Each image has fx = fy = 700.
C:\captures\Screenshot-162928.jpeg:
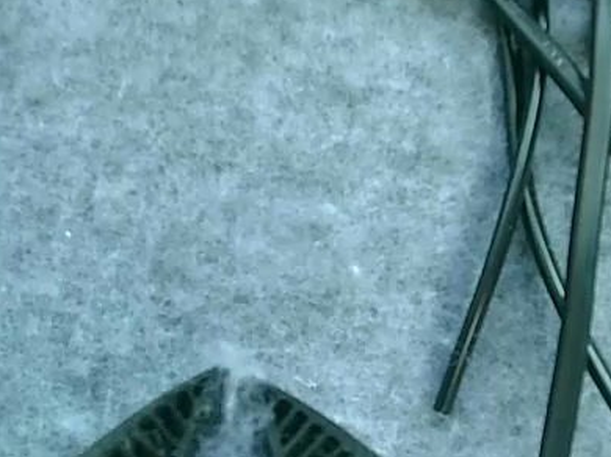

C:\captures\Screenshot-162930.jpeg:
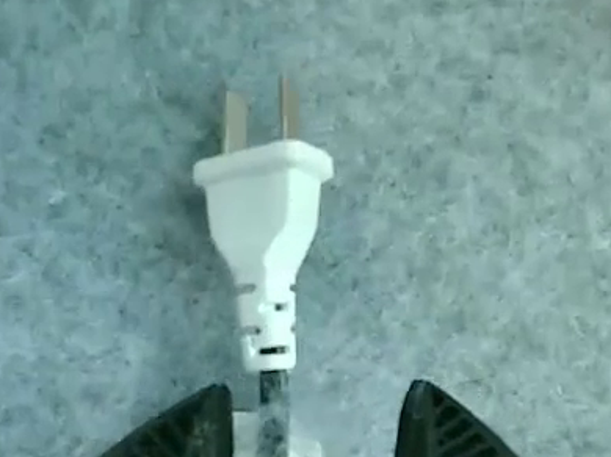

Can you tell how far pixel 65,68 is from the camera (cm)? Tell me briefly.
13.3 centimetres.
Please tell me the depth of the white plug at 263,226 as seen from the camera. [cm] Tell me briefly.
Approximately 12.1 centimetres.
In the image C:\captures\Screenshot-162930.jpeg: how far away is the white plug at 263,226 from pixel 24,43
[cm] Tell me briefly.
~5.7 centimetres
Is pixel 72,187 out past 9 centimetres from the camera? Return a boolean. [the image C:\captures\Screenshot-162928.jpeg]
True
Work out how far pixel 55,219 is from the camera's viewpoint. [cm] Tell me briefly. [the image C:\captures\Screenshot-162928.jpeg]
Maybe 15.0 centimetres.
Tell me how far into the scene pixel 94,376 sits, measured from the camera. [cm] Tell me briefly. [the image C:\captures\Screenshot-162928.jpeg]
Maybe 14.3 centimetres.
